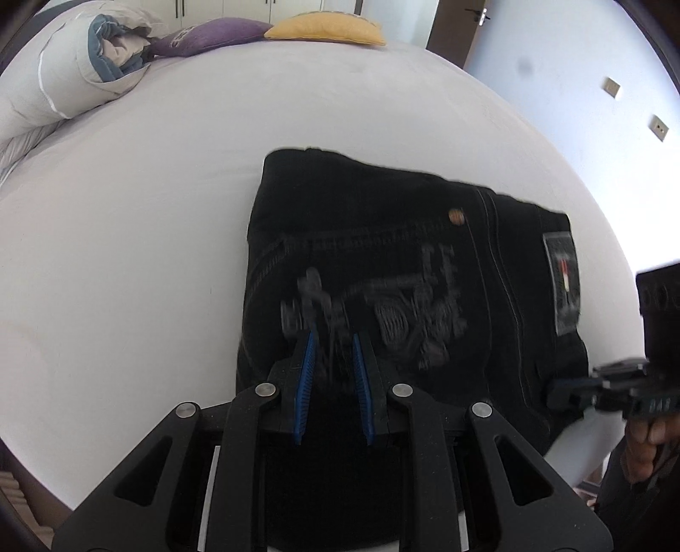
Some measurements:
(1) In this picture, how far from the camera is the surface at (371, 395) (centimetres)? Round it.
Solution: 8 cm
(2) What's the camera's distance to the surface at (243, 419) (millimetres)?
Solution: 65 mm
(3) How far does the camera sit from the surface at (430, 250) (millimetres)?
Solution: 175 mm
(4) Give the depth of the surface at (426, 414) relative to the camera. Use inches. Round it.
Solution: 3 in
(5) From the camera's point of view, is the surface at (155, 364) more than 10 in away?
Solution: No
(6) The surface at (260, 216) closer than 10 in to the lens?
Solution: Yes
